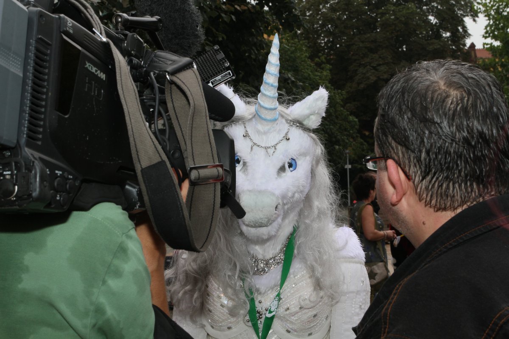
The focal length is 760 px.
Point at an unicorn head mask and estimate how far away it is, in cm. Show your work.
Position in the image: (274, 156)
Edge pixels: (268, 251), (277, 36)
Apparent size = √((277 − 268)² + (251 − 36)²) = 215 px
Physical size ≈ 49.1 cm
Distance from the camera = focal length × physical size / apparent size = 760 × 49.1 / 215 = 173.6 cm
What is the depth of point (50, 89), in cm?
99.2
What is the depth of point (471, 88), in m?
1.164
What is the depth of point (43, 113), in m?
0.987
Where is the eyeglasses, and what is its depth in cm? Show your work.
Position in the image: (374, 166)
Edge pixels: (362, 159), (411, 176)
Apparent size = √((411 − 362)² + (176 − 159)²) = 52 px
Physical size ≈ 9.0 cm
Distance from the camera = focal length × physical size / apparent size = 760 × 9.0 / 52 = 131.5 cm
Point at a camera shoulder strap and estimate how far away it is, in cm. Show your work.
Position in the image: (158, 167)
Edge pixels: (108, 40), (195, 250)
Apparent size = √((195 − 108)² + (250 − 40)²) = 227 px
Physical size ≈ 33.9 cm
Distance from the camera = focal length × physical size / apparent size = 760 × 33.9 / 227 = 113.5 cm
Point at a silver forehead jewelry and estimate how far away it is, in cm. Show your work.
Position in the image: (264, 147)
Edge pixels: (242, 135), (288, 140)
Apparent size = √((288 − 242)² + (140 − 135)²) = 46 px
Physical size ≈ 10.7 cm
Distance from the camera = focal length × physical size / apparent size = 760 × 10.7 / 46 = 176.8 cm
